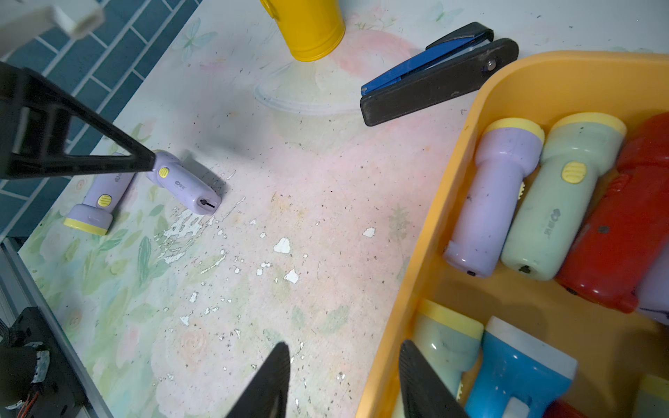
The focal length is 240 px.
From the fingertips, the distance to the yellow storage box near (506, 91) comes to 21.5 cm.
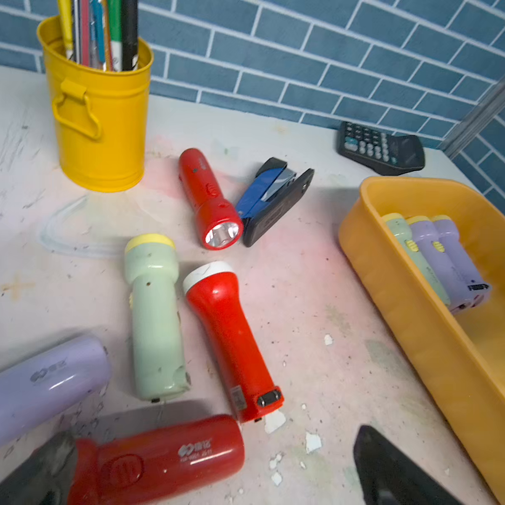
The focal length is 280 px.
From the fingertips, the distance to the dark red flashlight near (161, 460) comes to 8.8 cm.
